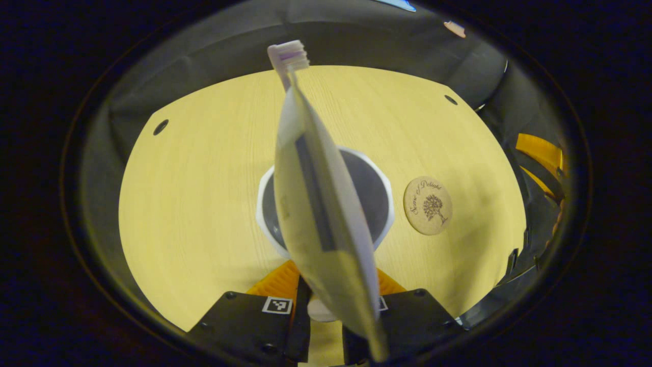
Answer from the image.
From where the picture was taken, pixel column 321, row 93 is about 12.1 in away.
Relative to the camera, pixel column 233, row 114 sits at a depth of 10.5 in.
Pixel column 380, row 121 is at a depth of 11.0 in.
